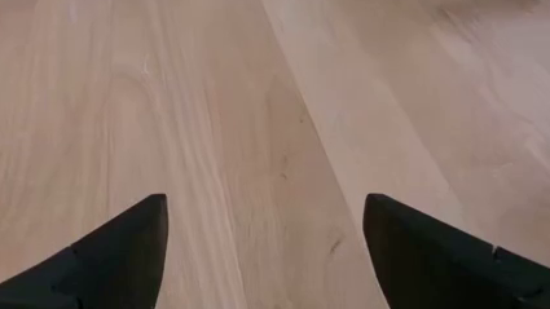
**Question:** How far does the camera sit from the point at (337, 80) in cm?
**Answer:** 22.2

**Question:** By what amount is the point at (460, 138) deeper than the point at (146, 301) in cm?
**Answer:** 11.8

**Question:** Give the depth of the point at (449, 191) relative to the camera. In cm, please.
**Answer:** 18.3

**Question:** Is the point at (438, 52) in front of the point at (474, 223), as seen from the camera? True or false?
**Answer:** False

**Question:** What's the z-distance of the point at (102, 269) from the camera in cm?
**Answer:** 6.4

